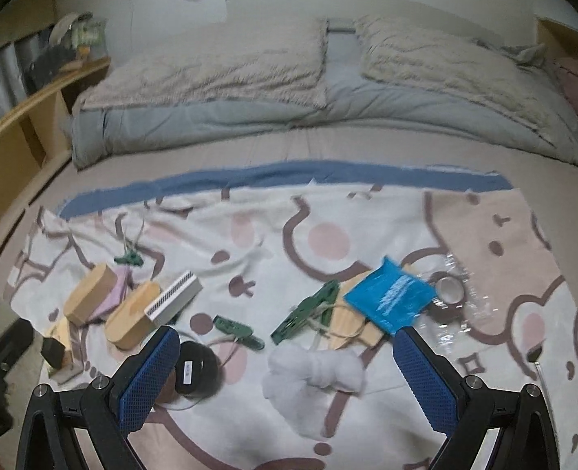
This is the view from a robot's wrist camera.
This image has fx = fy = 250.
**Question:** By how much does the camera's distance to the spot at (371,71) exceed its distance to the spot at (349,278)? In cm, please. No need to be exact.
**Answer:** 27

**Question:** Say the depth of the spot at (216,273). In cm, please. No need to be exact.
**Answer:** 25

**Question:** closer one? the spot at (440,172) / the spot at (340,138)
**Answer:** spot at (440,172)

